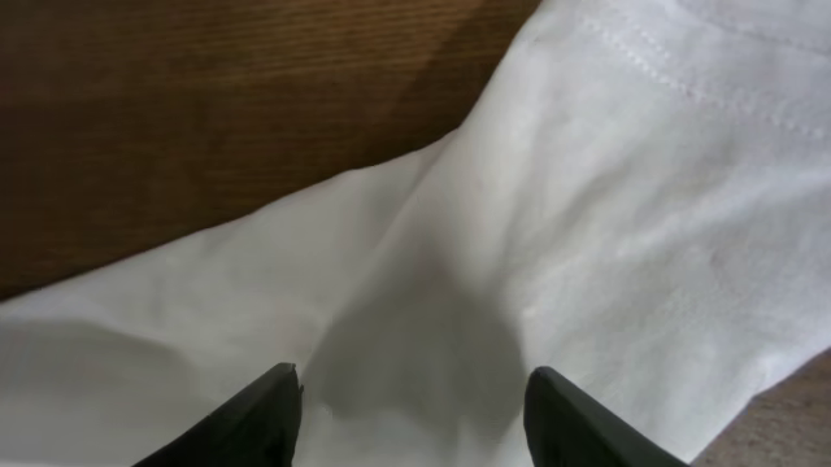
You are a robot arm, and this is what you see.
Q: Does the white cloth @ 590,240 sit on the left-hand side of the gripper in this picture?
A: No.
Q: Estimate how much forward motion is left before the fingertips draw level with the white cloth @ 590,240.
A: ~3.1 cm.
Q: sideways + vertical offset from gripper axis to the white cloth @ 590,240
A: Right 4.8 cm, up 2.2 cm.
